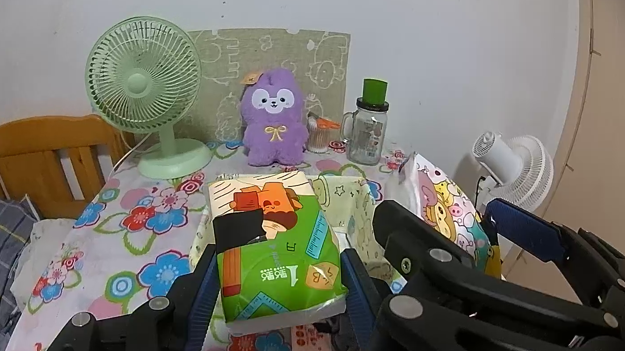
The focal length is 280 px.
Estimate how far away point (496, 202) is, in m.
0.120
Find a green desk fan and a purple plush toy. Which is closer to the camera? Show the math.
Green desk fan: at (143, 73), depth ≈ 37.9 cm
Purple plush toy: at (272, 105), depth ≈ 55.9 cm
Comparison: 37.9 < 55.9
Closer to the camera: green desk fan
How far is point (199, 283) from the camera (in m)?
0.087
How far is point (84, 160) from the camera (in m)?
0.652
